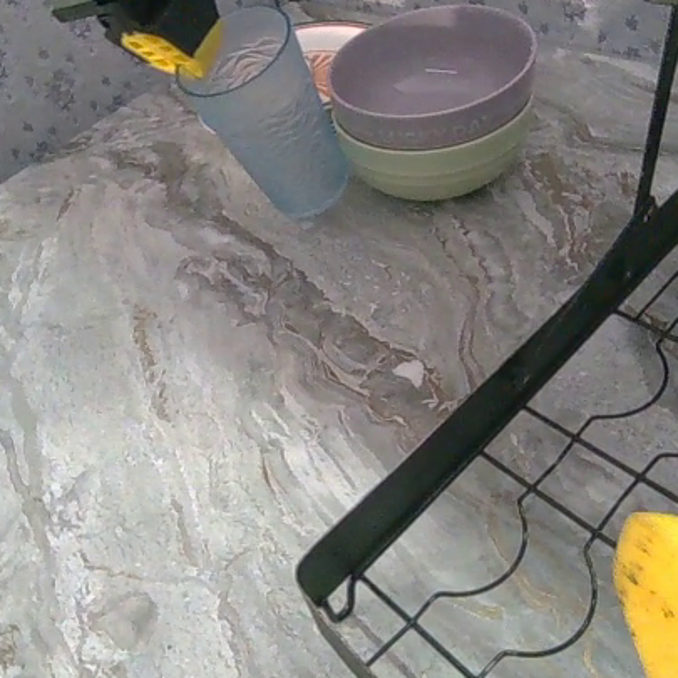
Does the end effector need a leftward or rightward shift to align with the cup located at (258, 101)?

Left.

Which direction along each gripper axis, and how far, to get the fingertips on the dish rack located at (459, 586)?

Right 8.6 centimeters, down 19.4 centimeters and forward 16.3 centimeters.

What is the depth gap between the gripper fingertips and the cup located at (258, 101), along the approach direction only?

37.3 centimeters.

